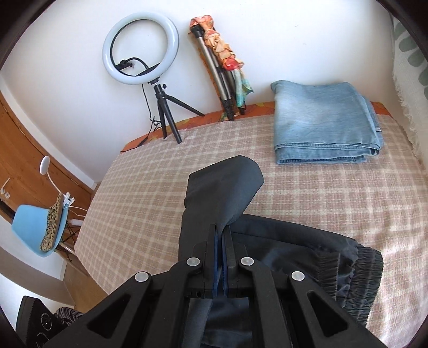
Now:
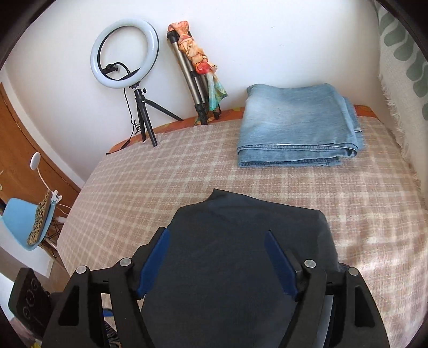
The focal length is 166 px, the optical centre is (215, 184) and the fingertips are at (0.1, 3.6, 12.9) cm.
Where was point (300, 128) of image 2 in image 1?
[329, 127]
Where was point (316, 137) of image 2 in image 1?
[345, 137]
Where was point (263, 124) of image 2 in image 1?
[296, 122]
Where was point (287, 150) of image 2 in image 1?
[321, 149]
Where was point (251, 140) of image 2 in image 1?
[288, 139]
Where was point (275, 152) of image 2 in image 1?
[310, 150]
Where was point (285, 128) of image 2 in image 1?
[316, 127]
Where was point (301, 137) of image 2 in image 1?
[332, 136]
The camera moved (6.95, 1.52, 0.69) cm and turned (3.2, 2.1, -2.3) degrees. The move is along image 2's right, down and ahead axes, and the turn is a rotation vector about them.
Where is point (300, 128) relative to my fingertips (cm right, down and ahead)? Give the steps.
Same point in image 1: (329, 127)
Lens distortion: too large to triangulate
Depth ~ 28.2 cm
Right of the camera ~ 16.6 cm
Down from the camera ~ -11.1 cm
Offset = (right, down, depth) - fingertips = (16.6, -11.1, 28.2) - (0.1, 3.6, 12.9) = (16.5, -14.7, 15.3) cm
Between the fingers? no
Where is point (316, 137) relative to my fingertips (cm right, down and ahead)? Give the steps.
Same point in image 1: (345, 137)
Lens distortion: too large to triangulate
Depth ~ 25.3 cm
Right of the camera ~ 18.5 cm
Down from the camera ~ -8.6 cm
Offset = (right, down, depth) - fingertips = (18.5, -8.6, 25.3) - (0.1, 3.6, 12.9) = (18.4, -12.2, 12.4) cm
Between the fingers? no
